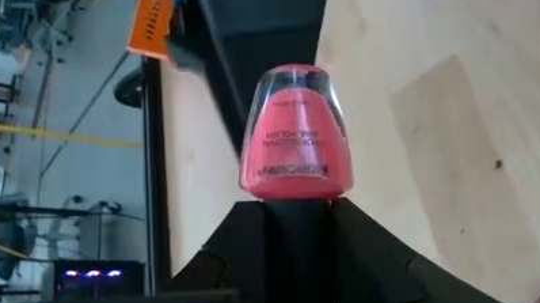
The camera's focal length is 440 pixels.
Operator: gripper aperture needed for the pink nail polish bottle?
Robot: About 0.9 inches
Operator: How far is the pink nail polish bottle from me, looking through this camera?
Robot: About 3.7 inches
